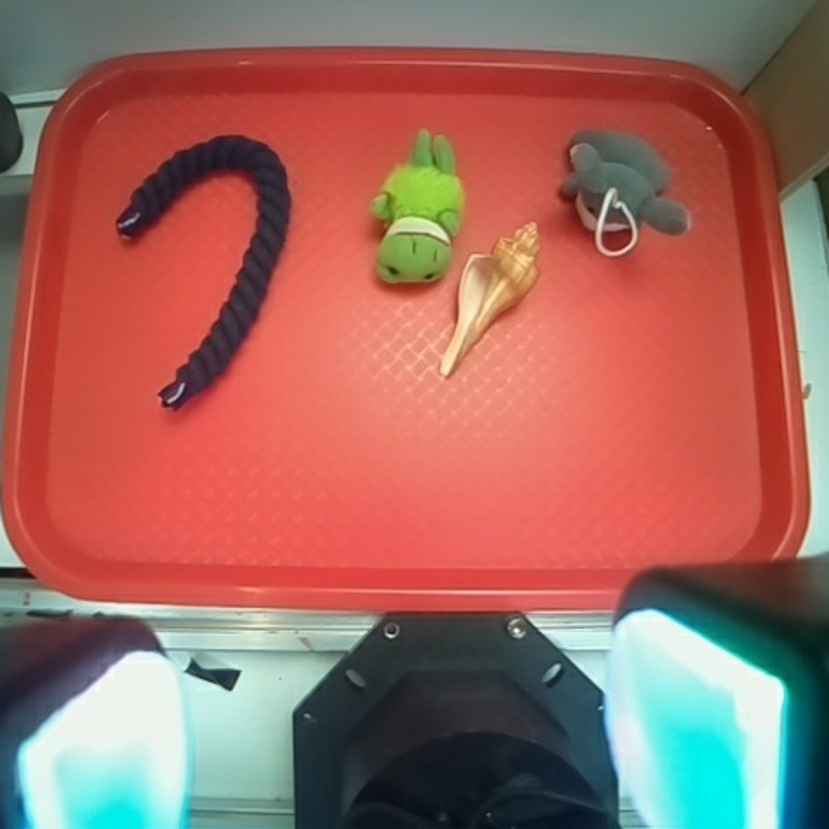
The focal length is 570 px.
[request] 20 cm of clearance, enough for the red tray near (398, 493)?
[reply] no
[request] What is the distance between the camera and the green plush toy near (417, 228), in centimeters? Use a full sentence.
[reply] Measured from the camera, the green plush toy near (417, 228) is 29.6 cm away.
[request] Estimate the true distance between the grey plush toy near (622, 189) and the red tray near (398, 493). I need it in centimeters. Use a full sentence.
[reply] A string stretched from the grey plush toy near (622, 189) to the red tray near (398, 493) would measure 19.7 cm.
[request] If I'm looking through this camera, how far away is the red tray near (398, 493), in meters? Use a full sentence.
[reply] The camera is separated from the red tray near (398, 493) by 0.303 m.
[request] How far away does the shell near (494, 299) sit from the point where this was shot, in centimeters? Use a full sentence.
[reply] From the viewpoint of this photo, the shell near (494, 299) is 30.2 cm away.
